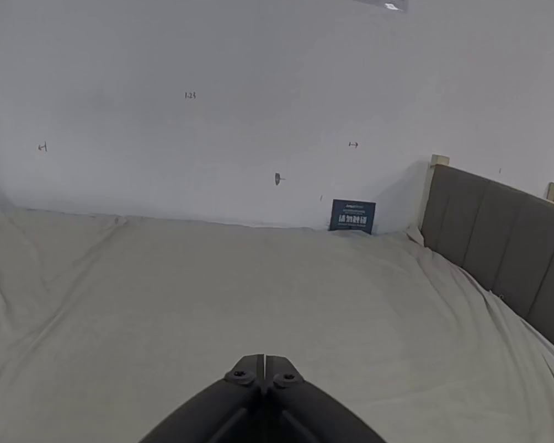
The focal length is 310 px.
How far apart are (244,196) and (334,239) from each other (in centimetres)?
36.8

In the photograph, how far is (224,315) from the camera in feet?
1.970

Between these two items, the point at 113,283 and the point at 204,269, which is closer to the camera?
the point at 113,283

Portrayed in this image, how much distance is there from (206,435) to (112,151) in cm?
122.1

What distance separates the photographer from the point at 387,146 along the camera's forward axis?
1.147 meters

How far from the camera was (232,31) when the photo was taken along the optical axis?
97.9 cm

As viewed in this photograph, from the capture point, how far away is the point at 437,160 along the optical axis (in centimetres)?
109.4

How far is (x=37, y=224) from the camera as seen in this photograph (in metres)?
0.885

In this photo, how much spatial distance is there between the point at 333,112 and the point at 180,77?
22.40 inches

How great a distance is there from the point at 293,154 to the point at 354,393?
2.854 feet

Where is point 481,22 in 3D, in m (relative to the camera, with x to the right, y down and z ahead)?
(0.898, -0.866, 0.999)

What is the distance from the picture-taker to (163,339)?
0.505m

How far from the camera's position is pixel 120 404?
35.9 cm

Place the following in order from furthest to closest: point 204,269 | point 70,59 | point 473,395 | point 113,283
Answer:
point 70,59 > point 204,269 > point 113,283 > point 473,395

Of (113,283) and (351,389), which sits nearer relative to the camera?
(351,389)

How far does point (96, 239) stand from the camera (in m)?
0.846

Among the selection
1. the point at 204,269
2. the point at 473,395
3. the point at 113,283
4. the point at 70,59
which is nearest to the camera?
the point at 473,395

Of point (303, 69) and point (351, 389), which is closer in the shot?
point (351, 389)

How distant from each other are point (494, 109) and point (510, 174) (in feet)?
1.061

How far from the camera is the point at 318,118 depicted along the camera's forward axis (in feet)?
3.607

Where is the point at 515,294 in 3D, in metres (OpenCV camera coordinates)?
(0.579, 0.172, 0.605)

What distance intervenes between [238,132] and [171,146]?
9.84 inches

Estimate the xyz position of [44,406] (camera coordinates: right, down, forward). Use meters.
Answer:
(-0.327, 0.263, 0.310)
